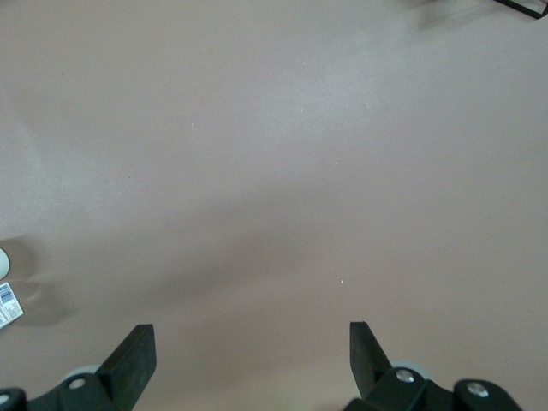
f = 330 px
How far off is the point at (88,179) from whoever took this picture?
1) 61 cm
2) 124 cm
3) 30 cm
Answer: 1)
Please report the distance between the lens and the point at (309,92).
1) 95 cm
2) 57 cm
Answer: 2)
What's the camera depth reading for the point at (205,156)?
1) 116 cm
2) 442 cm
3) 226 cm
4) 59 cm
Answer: 4)
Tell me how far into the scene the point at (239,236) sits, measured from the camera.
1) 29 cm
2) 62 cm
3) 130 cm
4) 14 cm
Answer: 2)
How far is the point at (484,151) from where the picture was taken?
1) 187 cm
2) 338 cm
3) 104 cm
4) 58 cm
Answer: 4)
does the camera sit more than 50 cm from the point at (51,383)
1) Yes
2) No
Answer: 1)
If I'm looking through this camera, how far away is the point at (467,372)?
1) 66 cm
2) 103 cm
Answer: 1)
